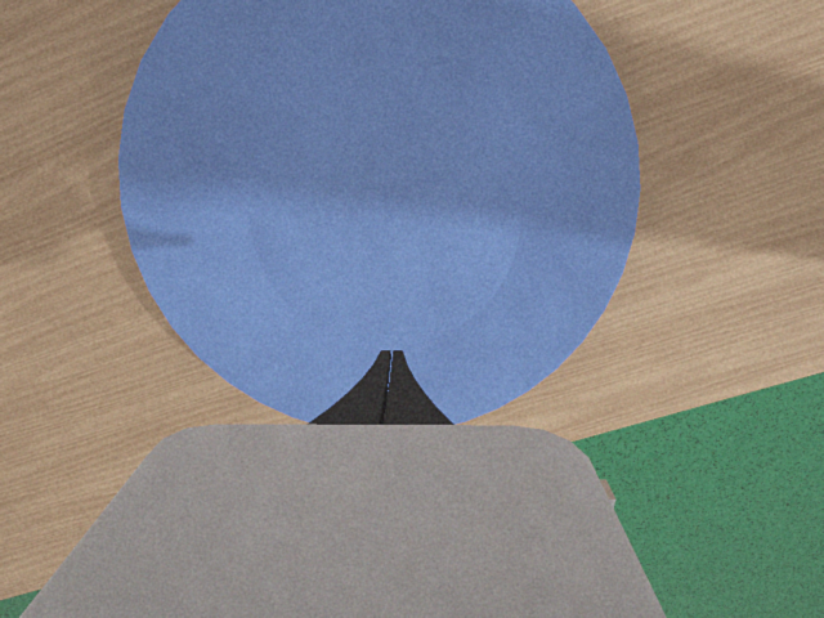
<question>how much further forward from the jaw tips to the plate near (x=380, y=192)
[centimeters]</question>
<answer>Something like 10.3 cm.</answer>
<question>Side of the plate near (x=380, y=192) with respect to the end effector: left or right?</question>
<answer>From what I can see, left.</answer>
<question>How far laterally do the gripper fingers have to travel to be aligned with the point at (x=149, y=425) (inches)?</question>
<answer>Roughly 7.1 in left.</answer>
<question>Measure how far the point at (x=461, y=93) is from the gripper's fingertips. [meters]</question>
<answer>Approximately 0.138 m.</answer>
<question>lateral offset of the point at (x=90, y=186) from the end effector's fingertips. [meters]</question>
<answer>Roughly 0.167 m left for the point at (x=90, y=186).</answer>
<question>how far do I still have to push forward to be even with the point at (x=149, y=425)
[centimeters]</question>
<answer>Approx. 10.1 cm.</answer>
